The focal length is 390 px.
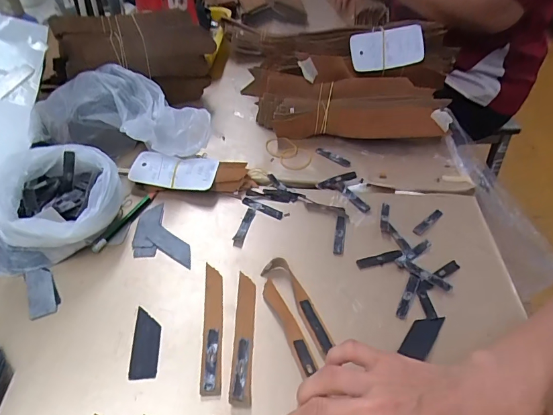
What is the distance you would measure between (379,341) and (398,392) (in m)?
0.103

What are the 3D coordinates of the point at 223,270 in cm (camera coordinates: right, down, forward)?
(-5.4, 6.5, 40.1)

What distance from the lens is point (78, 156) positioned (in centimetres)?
41.7

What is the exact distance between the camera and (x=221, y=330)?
1.149ft

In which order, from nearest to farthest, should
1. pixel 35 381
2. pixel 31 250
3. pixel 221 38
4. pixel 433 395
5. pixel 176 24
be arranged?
pixel 433 395, pixel 35 381, pixel 31 250, pixel 176 24, pixel 221 38

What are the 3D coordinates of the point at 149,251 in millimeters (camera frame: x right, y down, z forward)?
(-133, 46, 413)

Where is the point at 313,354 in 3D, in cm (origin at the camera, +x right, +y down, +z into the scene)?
(3.2, 12.8, 34.1)

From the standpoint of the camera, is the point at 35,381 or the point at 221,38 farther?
the point at 221,38

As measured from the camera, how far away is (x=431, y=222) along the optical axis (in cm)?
46.0

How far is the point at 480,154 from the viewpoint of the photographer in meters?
1.046

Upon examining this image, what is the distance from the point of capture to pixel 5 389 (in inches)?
12.16

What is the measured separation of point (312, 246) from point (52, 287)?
26.0cm

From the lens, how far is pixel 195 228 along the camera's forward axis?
0.441m

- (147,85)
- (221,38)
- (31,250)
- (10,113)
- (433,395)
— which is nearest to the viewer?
(433,395)

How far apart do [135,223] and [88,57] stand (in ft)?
0.813

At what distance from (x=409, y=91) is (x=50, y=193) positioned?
1.561 feet

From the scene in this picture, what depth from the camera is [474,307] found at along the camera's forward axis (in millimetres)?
378

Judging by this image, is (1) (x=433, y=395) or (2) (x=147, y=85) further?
(2) (x=147, y=85)

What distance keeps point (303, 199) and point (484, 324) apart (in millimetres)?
230

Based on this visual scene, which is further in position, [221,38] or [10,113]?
[221,38]

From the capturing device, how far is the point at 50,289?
1.220 feet

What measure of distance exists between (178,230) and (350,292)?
19.7cm

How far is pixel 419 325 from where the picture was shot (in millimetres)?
367
